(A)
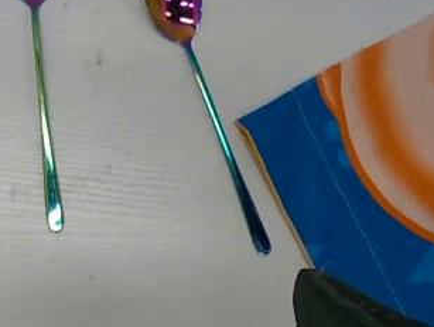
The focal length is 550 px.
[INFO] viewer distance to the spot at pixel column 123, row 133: 37 cm.
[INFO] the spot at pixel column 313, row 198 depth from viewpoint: 39 cm.
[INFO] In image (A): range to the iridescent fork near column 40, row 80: 36 cm.
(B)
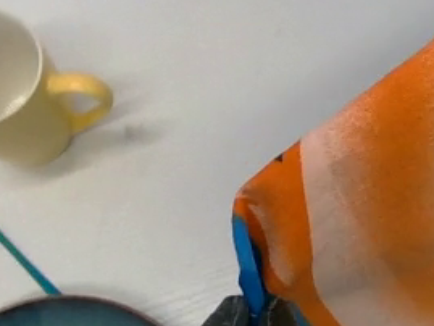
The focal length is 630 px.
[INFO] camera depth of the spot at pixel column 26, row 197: 48 cm.
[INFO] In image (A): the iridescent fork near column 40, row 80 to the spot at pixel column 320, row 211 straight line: 21 cm.
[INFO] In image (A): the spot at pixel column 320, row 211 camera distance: 39 cm.
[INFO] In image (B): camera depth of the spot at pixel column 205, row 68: 51 cm.
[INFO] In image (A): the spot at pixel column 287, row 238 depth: 39 cm.
